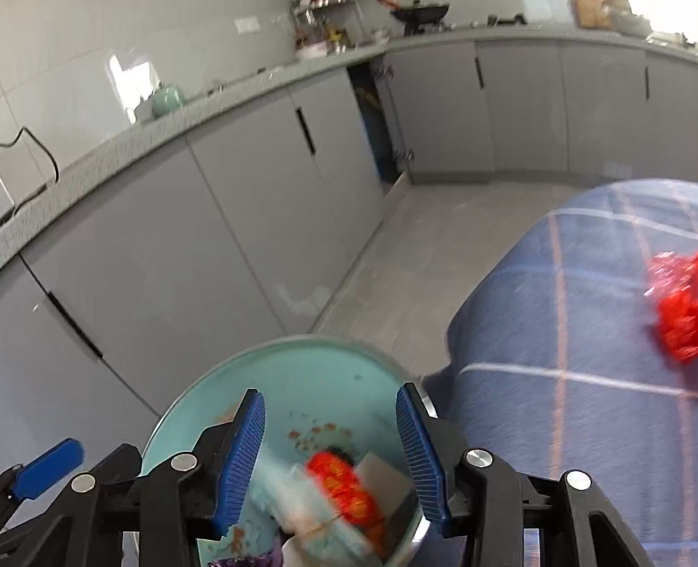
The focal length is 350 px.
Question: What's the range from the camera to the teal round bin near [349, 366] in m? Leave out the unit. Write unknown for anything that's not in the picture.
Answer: 0.264

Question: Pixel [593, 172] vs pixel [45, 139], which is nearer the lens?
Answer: pixel [45, 139]

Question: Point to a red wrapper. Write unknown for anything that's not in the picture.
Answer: [349, 488]

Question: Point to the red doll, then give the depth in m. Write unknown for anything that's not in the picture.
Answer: unknown

